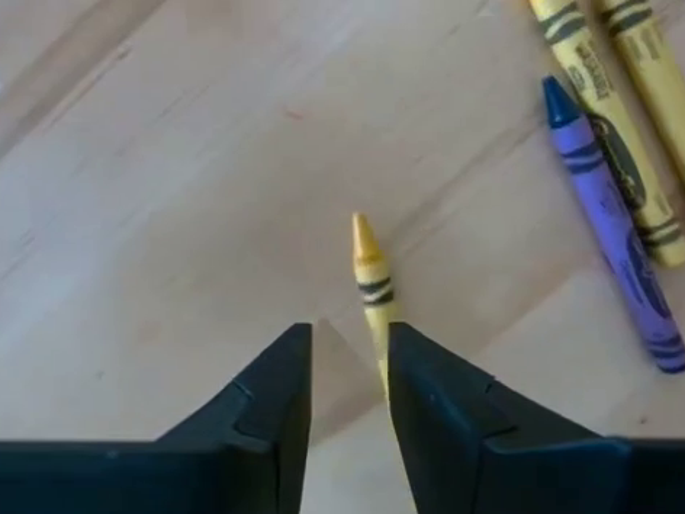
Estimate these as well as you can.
Working rightmost-first in the camera view, which should be grasped before the other, the purple crayon at (572, 132) or the yellow paper-wrapped crayon at (372, 270)?
a. the yellow paper-wrapped crayon
b. the purple crayon
b.
Which side should I shove the purple crayon at (572, 132) from, right or left, so it slides out of the frame across the more distant side edge?
a. left
b. right
b.
